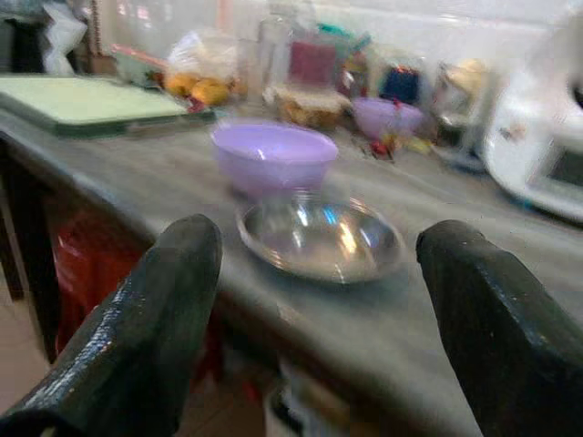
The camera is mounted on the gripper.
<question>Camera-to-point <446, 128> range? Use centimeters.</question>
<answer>Around 71.4 centimetres.</answer>
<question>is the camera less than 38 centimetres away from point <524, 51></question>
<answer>No.</answer>
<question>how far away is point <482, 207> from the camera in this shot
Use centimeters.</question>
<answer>Around 50.2 centimetres.</answer>
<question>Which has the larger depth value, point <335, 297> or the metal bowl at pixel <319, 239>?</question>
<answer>The metal bowl at pixel <319, 239>.</answer>
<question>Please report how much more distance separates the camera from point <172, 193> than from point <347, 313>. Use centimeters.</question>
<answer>Around 14.4 centimetres.</answer>
